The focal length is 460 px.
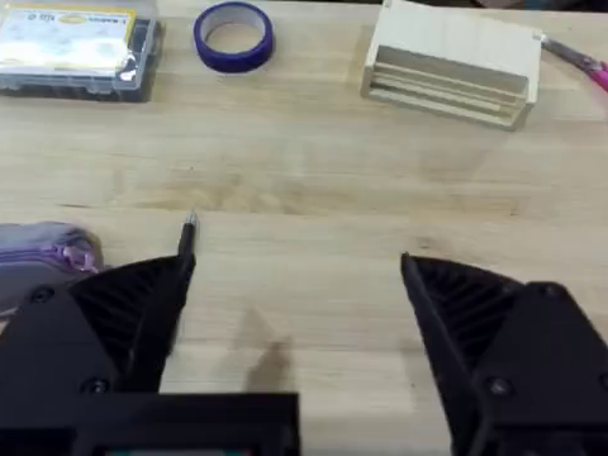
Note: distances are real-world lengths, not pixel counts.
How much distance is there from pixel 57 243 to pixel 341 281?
25.5 centimetres

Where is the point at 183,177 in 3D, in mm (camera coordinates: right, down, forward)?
(-130, -54, 495)

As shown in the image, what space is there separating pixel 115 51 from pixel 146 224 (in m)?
0.209

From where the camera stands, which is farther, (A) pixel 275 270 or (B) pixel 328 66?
(B) pixel 328 66

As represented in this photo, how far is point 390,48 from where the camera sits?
1.671 ft

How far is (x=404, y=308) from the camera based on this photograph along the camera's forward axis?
0.444 metres

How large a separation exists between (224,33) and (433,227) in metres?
0.353

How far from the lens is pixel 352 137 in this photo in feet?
1.713

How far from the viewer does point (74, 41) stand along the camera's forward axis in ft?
1.709

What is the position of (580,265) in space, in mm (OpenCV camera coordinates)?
(274, 37, 466)

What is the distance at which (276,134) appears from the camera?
20.48 inches

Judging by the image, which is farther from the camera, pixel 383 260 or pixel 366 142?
pixel 366 142

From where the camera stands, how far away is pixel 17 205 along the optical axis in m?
0.476

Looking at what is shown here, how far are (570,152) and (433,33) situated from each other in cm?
20.2

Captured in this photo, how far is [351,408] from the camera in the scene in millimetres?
408

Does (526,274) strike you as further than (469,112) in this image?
No

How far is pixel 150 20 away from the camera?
1.781 feet

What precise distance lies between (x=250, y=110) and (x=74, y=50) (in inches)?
8.24

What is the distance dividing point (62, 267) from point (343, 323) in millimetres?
252

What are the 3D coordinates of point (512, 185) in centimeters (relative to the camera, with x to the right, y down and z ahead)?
(22.3, -4.6, 50.2)

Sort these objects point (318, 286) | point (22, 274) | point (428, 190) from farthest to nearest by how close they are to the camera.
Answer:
point (428, 190) → point (318, 286) → point (22, 274)

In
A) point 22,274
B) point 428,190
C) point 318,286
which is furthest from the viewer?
point 428,190

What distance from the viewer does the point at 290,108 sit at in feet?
1.757
